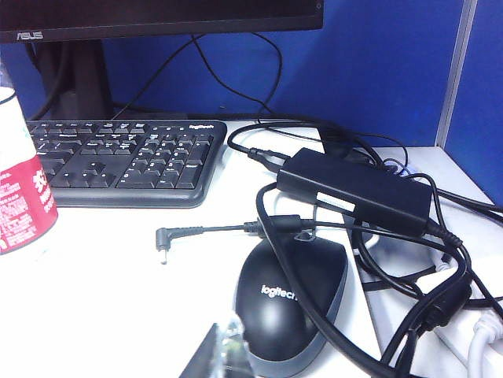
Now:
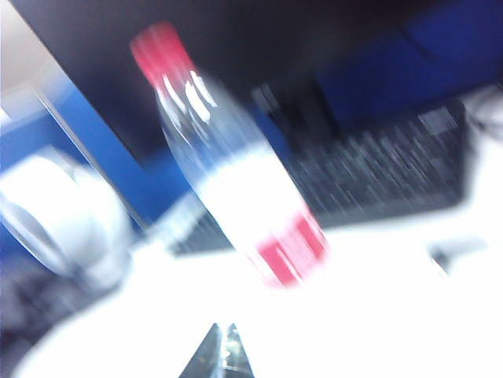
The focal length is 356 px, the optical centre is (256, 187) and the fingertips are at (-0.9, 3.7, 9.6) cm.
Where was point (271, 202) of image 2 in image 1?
out of view
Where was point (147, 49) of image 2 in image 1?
out of view
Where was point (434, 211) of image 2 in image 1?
[177, 209]
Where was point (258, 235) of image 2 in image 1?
out of view
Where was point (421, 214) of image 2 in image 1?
[165, 209]
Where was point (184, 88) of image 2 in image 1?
out of view
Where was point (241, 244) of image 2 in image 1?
out of view
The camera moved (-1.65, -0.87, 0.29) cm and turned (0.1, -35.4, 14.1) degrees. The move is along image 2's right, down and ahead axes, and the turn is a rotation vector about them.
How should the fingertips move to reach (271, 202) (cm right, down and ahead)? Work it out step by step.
In image 1: out of view, so can't triangulate
Depth by eye ~ 17.7 cm
Right of the camera = (x - centre x) * depth / focal length = (271 - 256) * 17.7 / 356 = 0.7 cm
Down from the camera = (y - centre y) * depth / focal length = (202 - 187) * 17.7 / 356 = 0.7 cm
From the fingertips = (right, down, depth) - fingertips = (0.7, 0.7, 17.7) - (-0.9, 3.7, 9.6) = (1.6, -3.0, 8.1) cm
Would closing now pinch that exact spot? no
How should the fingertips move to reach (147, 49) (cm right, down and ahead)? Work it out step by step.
In image 1: out of view, so can't triangulate
Depth by eye ~ 16.6 cm
Right of the camera = (x - centre x) * depth / focal length = (147 - 256) * 16.6 / 356 = -5.1 cm
Down from the camera = (y - centre y) * depth / focal length = (49 - 187) * 16.6 / 356 = -6.4 cm
From the fingertips = (right, down, depth) - fingertips = (-5.1, -6.4, 16.6) - (-0.9, 3.7, 9.6) = (-4.2, -10.1, 7.0) cm
Would closing now pinch that exact spot? no
